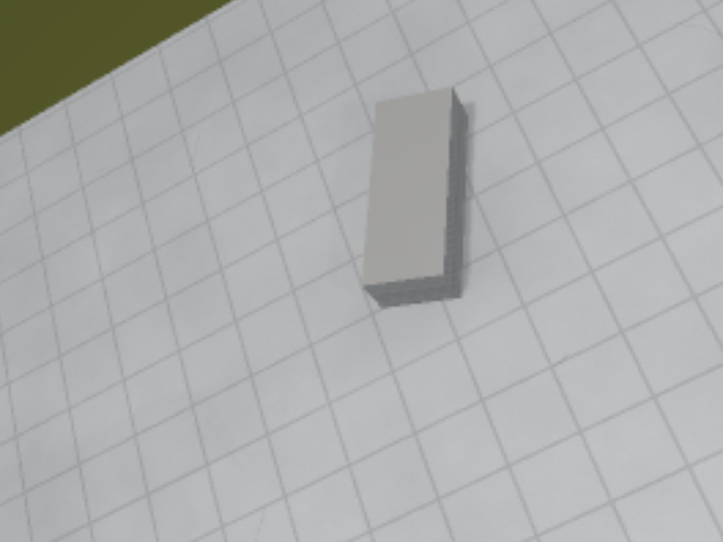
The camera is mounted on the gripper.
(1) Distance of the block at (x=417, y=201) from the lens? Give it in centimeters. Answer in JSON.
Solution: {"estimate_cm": 39.0}
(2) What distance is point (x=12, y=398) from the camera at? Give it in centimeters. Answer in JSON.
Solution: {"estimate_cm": 45.4}
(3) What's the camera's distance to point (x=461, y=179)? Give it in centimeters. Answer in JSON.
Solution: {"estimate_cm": 40.4}
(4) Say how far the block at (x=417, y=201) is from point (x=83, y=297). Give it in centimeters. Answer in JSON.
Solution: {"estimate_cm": 16.2}
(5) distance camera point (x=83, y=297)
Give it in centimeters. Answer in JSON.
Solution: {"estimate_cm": 46.4}
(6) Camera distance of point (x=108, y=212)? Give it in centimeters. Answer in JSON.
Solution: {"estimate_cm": 48.2}
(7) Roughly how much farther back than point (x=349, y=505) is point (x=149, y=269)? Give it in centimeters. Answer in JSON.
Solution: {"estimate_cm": 9.1}
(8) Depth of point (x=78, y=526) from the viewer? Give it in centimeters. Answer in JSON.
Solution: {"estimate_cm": 40.9}
